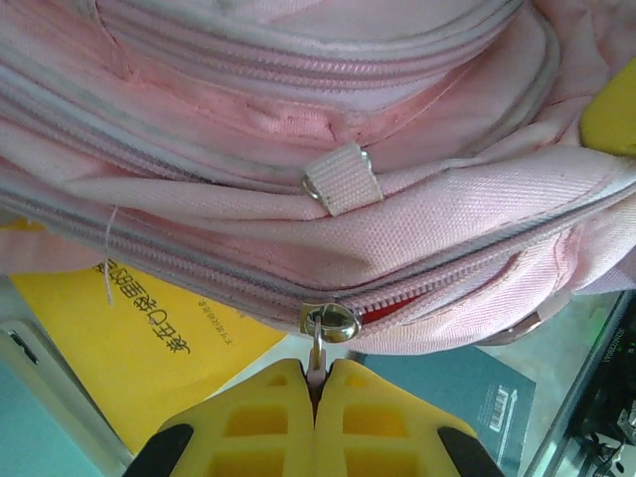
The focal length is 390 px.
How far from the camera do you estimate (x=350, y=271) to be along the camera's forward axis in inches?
3.73

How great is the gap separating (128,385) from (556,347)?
345 millimetres

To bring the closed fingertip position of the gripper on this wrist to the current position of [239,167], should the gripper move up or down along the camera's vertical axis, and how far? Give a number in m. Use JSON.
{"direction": "up", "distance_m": 0.055}

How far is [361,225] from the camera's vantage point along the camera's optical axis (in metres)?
0.092

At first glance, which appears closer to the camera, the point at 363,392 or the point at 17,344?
the point at 363,392

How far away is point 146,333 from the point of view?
219 millimetres

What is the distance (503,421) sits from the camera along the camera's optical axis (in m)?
0.290

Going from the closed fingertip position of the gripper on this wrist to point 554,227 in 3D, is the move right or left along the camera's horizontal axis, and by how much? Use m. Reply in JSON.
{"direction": "right", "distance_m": 0.063}

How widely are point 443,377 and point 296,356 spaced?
109 millimetres

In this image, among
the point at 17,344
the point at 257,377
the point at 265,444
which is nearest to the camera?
the point at 265,444

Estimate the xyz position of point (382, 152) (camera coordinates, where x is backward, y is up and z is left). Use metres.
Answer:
(-0.132, 0.030, -0.024)

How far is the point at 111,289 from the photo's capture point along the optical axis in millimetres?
219

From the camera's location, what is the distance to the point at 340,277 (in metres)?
0.096

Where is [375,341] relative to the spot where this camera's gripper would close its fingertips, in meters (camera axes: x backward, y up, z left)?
(-0.013, 0.007, -0.017)

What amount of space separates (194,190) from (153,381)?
0.514 ft

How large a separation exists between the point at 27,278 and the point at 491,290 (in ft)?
0.735

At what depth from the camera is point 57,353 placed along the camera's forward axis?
205 millimetres

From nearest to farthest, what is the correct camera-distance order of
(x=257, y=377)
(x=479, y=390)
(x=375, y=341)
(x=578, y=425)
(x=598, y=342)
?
(x=257, y=377) < (x=375, y=341) < (x=479, y=390) < (x=578, y=425) < (x=598, y=342)

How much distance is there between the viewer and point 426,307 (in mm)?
99

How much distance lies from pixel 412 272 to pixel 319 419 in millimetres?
44

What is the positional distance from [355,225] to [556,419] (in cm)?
34.3

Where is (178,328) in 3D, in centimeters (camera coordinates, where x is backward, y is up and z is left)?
(-22.5, -5.0, 7.7)

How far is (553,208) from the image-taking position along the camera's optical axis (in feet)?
0.331

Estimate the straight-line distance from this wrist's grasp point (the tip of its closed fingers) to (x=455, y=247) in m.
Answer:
0.048

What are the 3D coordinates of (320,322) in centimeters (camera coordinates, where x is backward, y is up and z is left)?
(-9.0, -1.8, -0.2)

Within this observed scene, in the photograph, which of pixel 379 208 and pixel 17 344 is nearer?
pixel 379 208

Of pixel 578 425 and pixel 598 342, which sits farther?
pixel 598 342
